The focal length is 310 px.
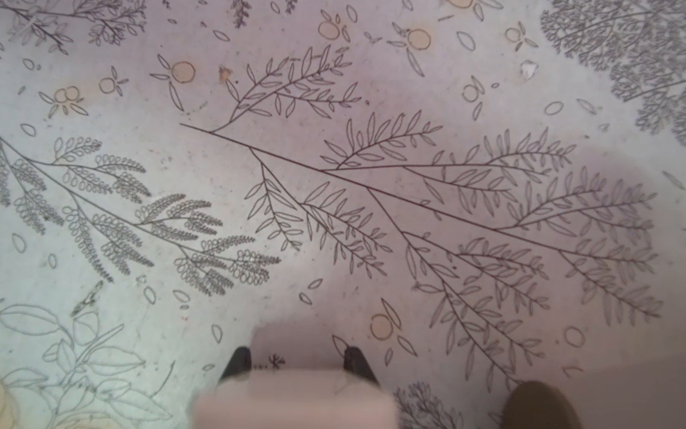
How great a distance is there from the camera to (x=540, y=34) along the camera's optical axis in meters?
0.126

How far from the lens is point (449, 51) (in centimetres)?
12.0

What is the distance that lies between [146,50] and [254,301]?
3.71 inches

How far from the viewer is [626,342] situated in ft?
0.390

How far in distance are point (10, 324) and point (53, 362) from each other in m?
0.019

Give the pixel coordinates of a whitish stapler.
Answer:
(293, 415)

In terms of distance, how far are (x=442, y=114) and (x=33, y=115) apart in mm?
147

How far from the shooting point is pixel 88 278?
0.308 ft

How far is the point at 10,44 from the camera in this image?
95 millimetres

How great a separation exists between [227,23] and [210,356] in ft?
0.362

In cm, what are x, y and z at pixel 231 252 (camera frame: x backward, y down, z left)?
(-10.2, 1.2, 3.8)

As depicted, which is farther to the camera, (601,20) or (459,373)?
(601,20)

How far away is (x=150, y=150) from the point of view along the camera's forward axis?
3.94 inches

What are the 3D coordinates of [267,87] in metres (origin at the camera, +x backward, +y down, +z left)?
(-0.108, -0.043, 0.028)

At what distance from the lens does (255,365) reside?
0.328 feet

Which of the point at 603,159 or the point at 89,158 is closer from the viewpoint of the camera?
the point at 89,158

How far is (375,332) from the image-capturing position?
10.7 centimetres
